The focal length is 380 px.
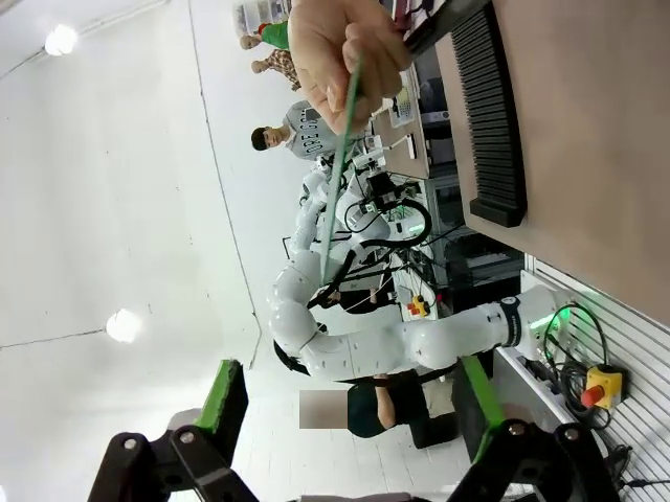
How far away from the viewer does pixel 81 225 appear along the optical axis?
4.840m

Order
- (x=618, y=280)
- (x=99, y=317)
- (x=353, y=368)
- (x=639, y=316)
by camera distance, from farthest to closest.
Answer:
(x=99, y=317) > (x=353, y=368) > (x=639, y=316) > (x=618, y=280)

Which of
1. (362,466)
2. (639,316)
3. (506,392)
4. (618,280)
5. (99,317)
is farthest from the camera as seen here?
(99,317)

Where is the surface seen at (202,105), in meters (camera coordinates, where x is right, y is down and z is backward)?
(-1.815, -2.104, -4.594)

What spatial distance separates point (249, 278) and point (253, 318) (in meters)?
0.688

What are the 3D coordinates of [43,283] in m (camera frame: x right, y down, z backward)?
(-4.852, 0.390, -4.897)

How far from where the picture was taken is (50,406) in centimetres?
415.6

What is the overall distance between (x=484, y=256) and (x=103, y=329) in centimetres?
602.7

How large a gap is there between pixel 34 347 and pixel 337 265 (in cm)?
581.6

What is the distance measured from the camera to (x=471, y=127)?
784 mm

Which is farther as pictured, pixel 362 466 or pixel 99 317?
pixel 99 317

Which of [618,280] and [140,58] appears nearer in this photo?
[618,280]

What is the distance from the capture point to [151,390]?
4642 millimetres

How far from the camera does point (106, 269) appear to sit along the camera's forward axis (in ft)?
16.904

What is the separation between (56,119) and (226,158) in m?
2.843

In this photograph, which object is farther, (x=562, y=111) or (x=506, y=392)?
(x=506, y=392)

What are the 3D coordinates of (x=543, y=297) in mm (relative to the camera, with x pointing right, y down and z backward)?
(523, 94, -851)

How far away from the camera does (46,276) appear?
16.062 ft

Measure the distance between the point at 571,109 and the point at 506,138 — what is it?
19.0 centimetres

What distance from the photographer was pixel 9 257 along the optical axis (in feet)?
14.752

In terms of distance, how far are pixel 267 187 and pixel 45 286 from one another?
4.121m

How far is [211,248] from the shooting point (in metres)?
5.348

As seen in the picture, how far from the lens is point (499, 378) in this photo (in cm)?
114.6
